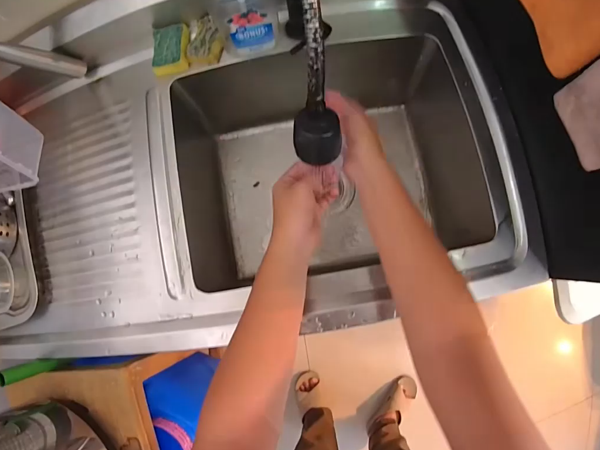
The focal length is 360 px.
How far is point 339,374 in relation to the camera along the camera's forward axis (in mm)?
1262

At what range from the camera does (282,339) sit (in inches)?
12.89

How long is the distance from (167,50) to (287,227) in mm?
317

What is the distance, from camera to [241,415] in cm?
27.2

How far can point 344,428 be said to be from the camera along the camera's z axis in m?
1.07

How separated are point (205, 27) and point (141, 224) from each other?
0.29 meters

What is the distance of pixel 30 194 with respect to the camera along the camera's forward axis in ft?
1.60

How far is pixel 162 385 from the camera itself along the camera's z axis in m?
0.59

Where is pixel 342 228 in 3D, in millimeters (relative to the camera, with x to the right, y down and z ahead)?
(81, 7, 692)

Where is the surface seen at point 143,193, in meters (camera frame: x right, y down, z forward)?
(-0.210, -0.044, 0.455)

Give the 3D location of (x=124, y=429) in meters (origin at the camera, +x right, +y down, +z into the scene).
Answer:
(-0.259, 0.308, 0.432)

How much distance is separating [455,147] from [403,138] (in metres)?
0.20

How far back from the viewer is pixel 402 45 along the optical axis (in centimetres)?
54.4

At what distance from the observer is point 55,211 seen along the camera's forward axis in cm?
46.9

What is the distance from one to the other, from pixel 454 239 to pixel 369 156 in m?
0.28

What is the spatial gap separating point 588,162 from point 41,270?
0.75 metres

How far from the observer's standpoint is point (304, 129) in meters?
0.33
